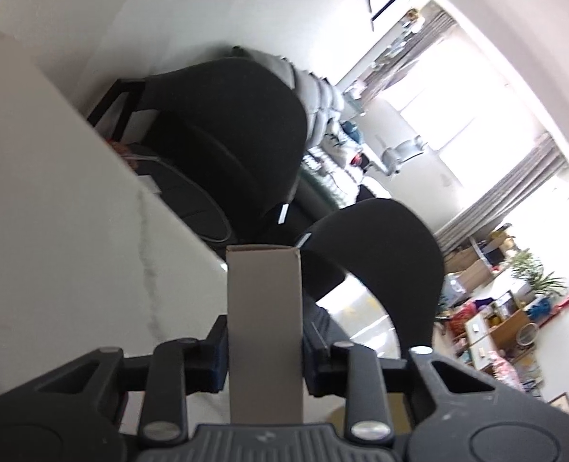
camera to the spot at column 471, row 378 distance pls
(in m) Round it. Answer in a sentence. The spot at column 471, row 378 sits 0.08 m from the camera.
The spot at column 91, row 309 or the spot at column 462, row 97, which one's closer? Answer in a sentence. For the spot at column 462, row 97 versus the spot at column 91, row 309, closer to the camera is the spot at column 91, row 309.
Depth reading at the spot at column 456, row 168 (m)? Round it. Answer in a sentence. The spot at column 456, row 168 appears at a camera distance of 4.16 m.
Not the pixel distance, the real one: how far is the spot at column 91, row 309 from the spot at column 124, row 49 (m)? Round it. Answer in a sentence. The spot at column 124, row 49 lies at a distance from the spot at column 91, row 309 of about 0.69 m.
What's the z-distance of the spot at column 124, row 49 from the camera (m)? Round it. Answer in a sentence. From where the picture was taken, the spot at column 124, row 49 is about 0.68 m away.
